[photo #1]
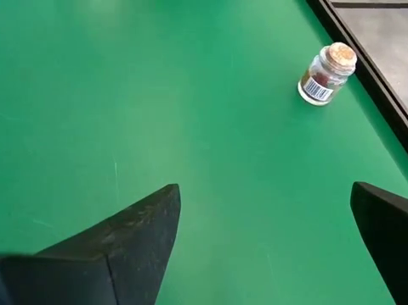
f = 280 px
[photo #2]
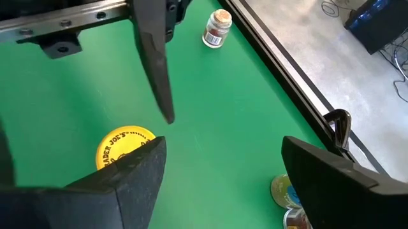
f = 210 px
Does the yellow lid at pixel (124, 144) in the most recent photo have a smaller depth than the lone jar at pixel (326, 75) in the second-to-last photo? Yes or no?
Yes.
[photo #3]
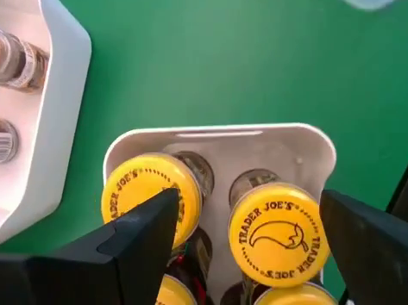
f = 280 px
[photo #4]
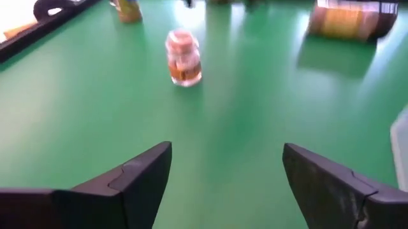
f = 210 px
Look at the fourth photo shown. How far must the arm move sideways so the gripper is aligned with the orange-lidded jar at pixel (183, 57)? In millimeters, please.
Left 37 mm.
